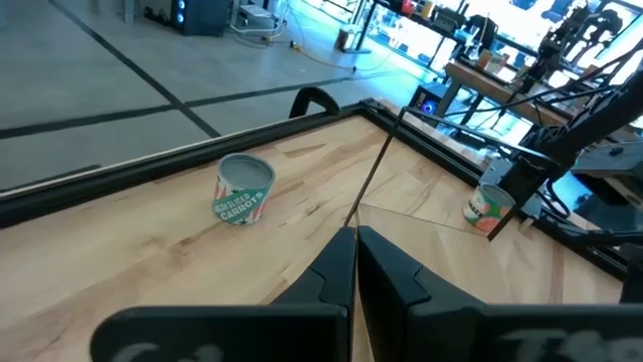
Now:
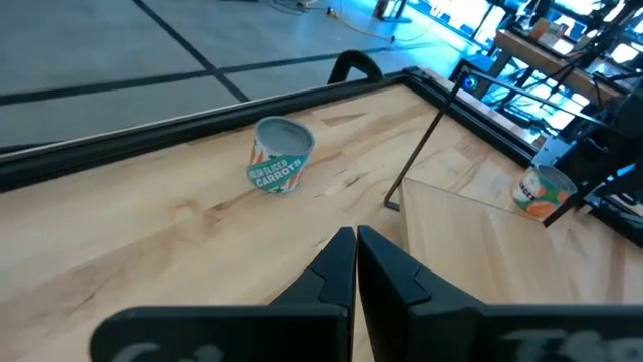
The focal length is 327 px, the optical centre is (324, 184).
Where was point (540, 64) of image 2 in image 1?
[487, 91]
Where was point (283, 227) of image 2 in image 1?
[248, 257]
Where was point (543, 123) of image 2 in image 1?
[497, 142]
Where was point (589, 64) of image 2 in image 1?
[528, 90]
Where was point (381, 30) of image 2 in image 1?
[343, 61]
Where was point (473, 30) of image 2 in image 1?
[429, 59]
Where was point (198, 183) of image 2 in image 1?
[164, 220]
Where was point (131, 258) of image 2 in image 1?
[97, 297]
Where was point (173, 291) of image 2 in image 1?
hidden
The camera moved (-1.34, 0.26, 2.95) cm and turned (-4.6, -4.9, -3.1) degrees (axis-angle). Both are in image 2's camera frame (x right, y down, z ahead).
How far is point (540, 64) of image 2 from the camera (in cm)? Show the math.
In image 1: (487, 91)
Lens distortion: small
Without the rotation = (487, 91) rotated by (4.6, 4.9, 3.1) degrees = (535, 67)
Shift in x = 535 - 540 = -5 px, too small to triangulate
Estimated depth ≈ 158.2 cm
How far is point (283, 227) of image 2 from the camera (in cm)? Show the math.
In image 1: (248, 257)
Lens distortion: small
Without the rotation = (248, 257) rotated by (4.6, 4.9, 3.1) degrees = (275, 226)
Shift in x = 275 - 283 = -8 px, too small to triangulate
Estimated depth ≈ 33.0 cm
